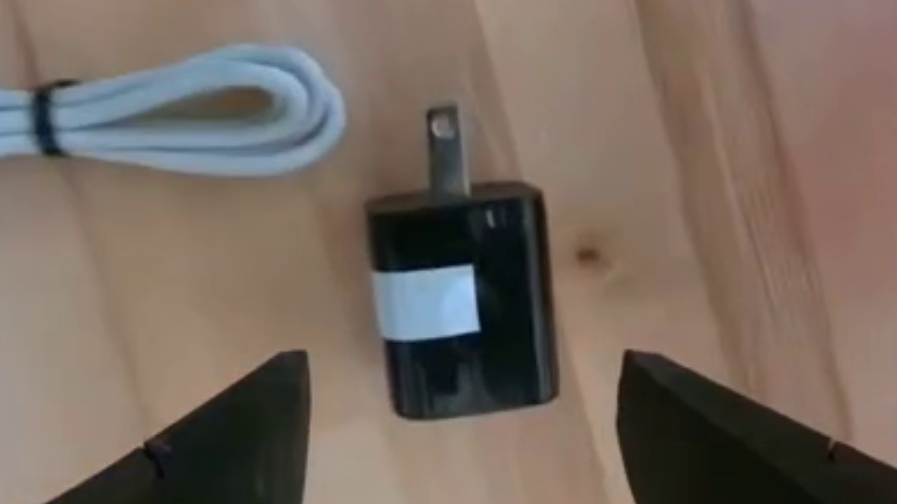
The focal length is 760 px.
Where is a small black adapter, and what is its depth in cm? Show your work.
Position in the image: (465, 301)
Edge pixels: (443, 106), (476, 412)
Size in the image = sqrt((476 - 443)^2 + (412 - 106)^2) = 308 px
Real size ≈ 6.1 cm
Distance from the camera = focal length * real size / size in the image = 760 * 6.1 / 308 = 15.1 cm
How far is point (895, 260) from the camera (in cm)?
16.8
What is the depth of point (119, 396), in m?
0.164
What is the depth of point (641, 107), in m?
0.159
